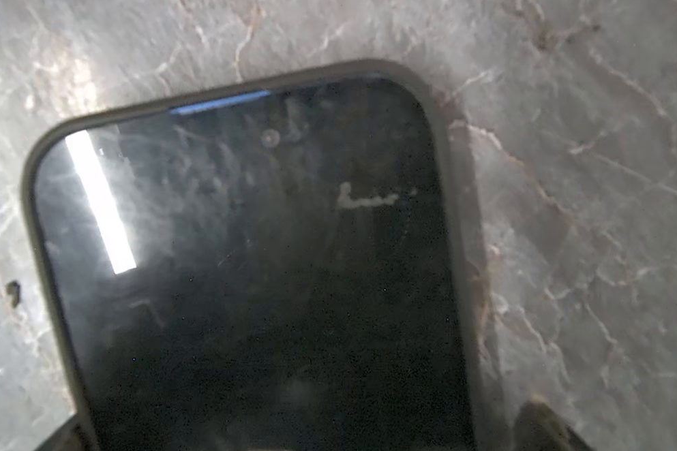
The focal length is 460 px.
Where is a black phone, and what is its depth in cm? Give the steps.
Position in the image: (243, 230)
Edge pixels: (69, 378), (469, 323)
Size in the image = √((469 - 69)² + (378 - 323)²) = 404 px
Actual size ≈ 8.2 cm
Distance from the camera = focal length · actual size / size in the image = 460 · 8.2 / 404 = 9.3 cm
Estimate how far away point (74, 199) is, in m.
0.089
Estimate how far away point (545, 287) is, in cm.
9.4
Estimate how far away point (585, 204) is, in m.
0.092
